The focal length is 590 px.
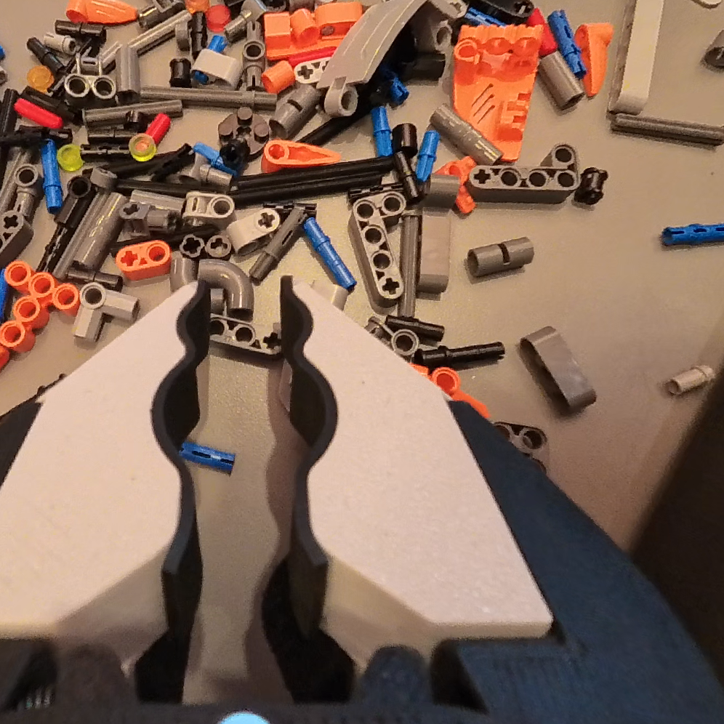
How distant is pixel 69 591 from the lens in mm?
61

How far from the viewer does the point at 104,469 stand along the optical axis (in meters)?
0.076

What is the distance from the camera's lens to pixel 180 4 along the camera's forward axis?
7.04 inches

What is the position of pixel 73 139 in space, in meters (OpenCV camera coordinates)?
(-0.092, -0.071, 0.169)

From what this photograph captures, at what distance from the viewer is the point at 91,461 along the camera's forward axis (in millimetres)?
77

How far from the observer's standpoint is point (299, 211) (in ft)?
0.549

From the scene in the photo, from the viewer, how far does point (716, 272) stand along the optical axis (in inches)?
7.50

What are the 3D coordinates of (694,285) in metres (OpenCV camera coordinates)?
(0.090, -0.023, 0.188)

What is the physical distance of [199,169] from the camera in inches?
6.57

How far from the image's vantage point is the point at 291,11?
186 millimetres

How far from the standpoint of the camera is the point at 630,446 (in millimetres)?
175

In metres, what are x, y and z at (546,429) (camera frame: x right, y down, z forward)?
(0.046, 0.018, 0.172)
